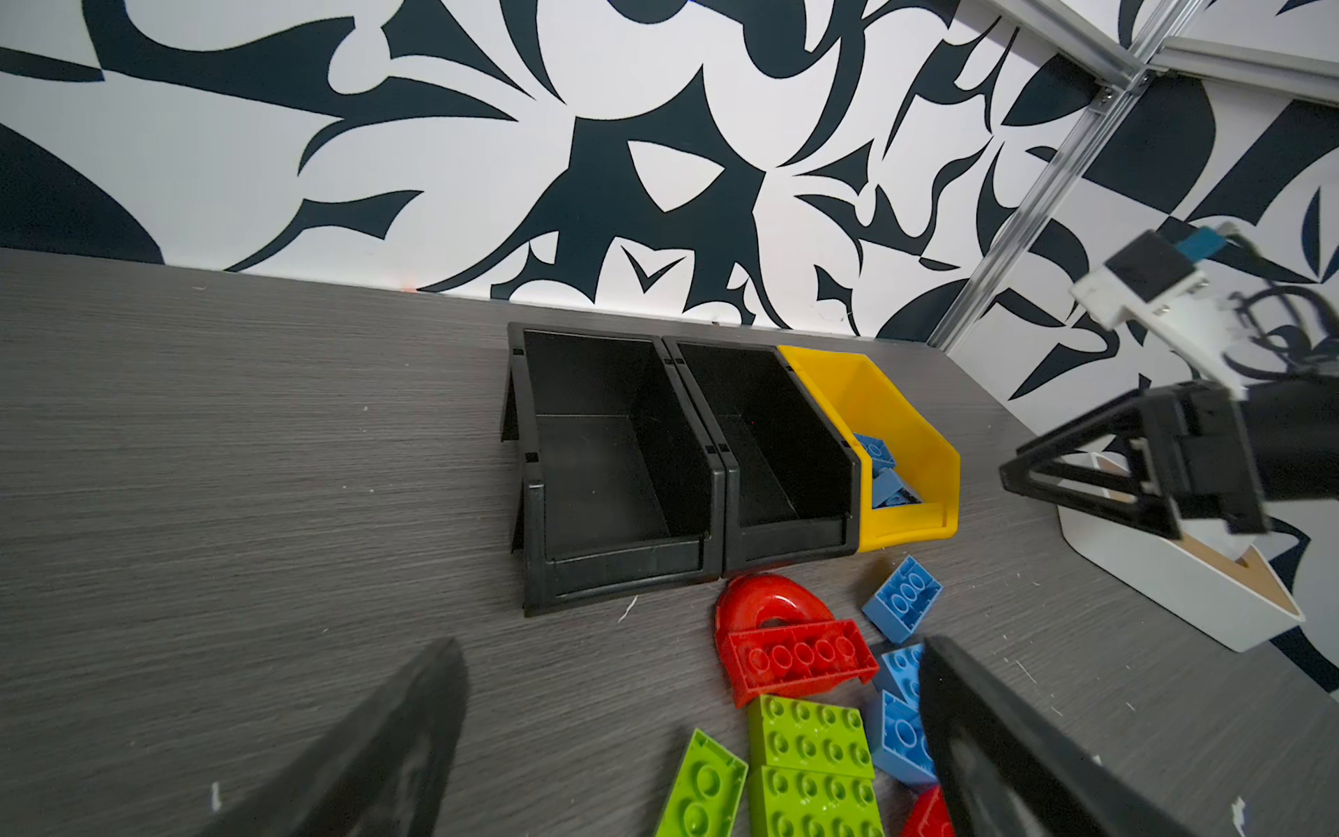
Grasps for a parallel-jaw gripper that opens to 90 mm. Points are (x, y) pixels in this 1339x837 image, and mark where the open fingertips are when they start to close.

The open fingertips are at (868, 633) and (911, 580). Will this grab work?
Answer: Yes

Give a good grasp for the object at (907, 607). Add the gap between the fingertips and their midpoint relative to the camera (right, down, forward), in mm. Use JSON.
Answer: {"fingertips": [[866, 579], [925, 638]], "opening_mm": 53, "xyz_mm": [161, 149, 360]}

